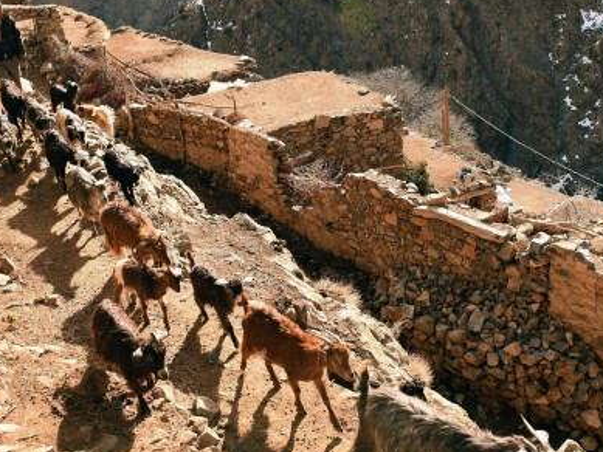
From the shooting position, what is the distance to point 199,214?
1058 cm

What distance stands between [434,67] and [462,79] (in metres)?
2.40

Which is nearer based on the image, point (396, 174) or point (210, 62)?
point (396, 174)

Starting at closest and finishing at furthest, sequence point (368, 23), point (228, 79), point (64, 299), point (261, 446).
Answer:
point (261, 446) < point (64, 299) < point (228, 79) < point (368, 23)

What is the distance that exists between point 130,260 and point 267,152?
17.8ft

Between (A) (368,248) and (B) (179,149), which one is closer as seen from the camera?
(A) (368,248)

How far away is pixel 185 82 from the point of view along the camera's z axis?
1728 cm

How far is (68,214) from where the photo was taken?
8.54 metres

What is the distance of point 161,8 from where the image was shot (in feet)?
249

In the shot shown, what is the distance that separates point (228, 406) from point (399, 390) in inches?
54.3

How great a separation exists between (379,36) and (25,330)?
50961 mm

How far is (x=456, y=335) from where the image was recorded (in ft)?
29.5

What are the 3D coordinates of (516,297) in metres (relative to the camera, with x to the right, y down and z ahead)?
(2.67, 0.89, 8.85)

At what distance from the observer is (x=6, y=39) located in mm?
11260

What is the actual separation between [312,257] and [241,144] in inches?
94.1

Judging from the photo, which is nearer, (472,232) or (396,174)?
(472,232)

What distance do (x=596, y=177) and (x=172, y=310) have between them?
44.5 meters

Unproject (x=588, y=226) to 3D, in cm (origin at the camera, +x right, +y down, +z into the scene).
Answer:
(462, 1, 1138)

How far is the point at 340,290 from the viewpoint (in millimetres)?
9894

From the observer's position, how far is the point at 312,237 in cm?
1178

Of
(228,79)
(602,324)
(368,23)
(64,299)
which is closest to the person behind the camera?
(64,299)

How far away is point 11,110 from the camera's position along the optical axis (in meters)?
9.66

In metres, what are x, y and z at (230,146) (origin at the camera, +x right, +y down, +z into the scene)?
(-1.25, -1.41, 12.64)
